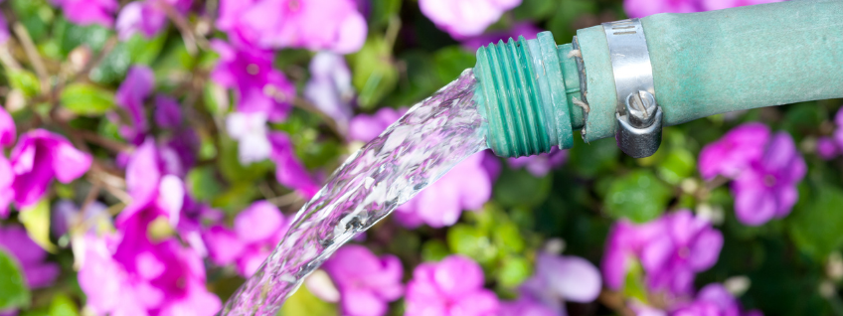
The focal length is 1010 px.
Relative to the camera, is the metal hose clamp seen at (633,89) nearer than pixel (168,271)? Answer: Yes.
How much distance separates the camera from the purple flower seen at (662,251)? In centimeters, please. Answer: 33.7 centimeters.
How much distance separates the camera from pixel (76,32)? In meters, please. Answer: 0.319 meters.
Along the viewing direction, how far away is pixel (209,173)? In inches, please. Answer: 12.7 inches.
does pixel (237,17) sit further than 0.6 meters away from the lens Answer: No.
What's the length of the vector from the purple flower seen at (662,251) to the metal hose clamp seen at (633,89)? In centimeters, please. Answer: 14.0 centimeters.
